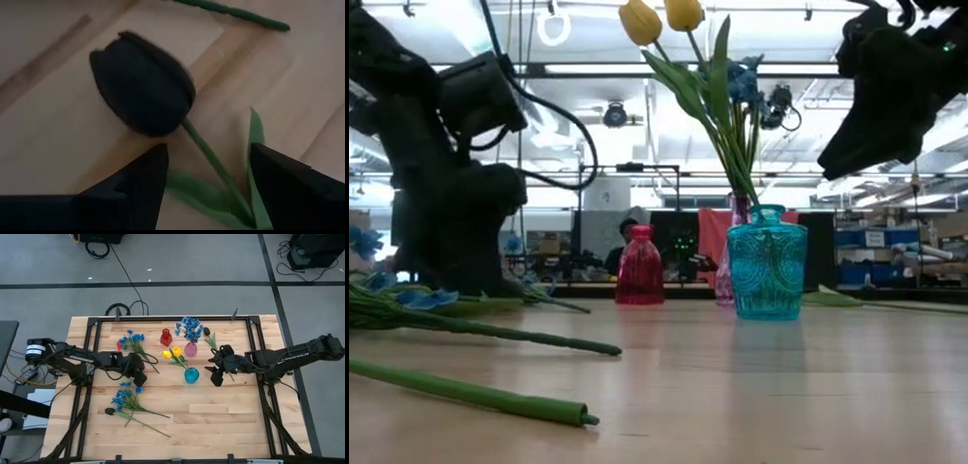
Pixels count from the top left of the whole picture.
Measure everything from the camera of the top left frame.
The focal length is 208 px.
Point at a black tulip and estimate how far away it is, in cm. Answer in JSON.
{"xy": [142, 83], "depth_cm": 8.2}
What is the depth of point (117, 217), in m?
0.053
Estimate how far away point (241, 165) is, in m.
0.122
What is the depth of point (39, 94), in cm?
9.5
